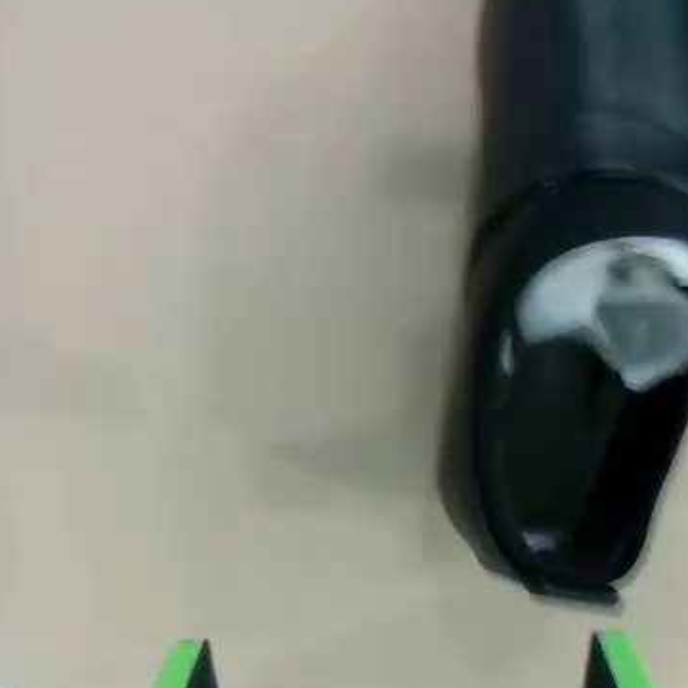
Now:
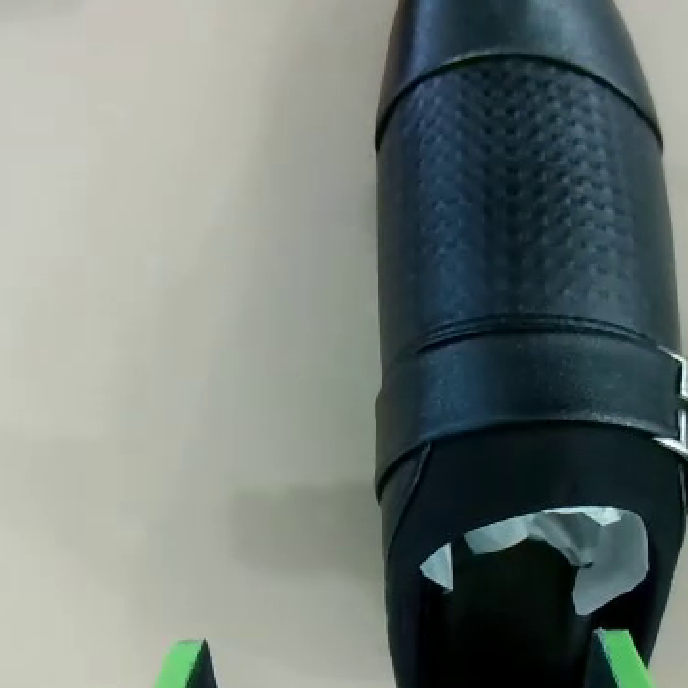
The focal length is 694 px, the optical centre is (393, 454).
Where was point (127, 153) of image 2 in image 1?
out of view
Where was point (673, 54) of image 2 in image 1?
[29, 38]
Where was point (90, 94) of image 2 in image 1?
out of view
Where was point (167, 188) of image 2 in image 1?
out of view
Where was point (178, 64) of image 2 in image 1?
out of view
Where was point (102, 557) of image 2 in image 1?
out of view
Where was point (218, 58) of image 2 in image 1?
out of view
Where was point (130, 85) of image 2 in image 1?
out of view
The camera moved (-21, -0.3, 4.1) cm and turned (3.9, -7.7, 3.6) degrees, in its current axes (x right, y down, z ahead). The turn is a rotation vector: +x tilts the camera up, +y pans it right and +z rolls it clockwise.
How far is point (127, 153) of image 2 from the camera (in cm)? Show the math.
Same point in image 1: out of view, so can't triangulate
Depth: about 20.7 cm
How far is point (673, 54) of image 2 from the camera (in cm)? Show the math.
Same point in image 1: (29, 38)
Lens distortion: too large to triangulate
Depth: about 18.9 cm
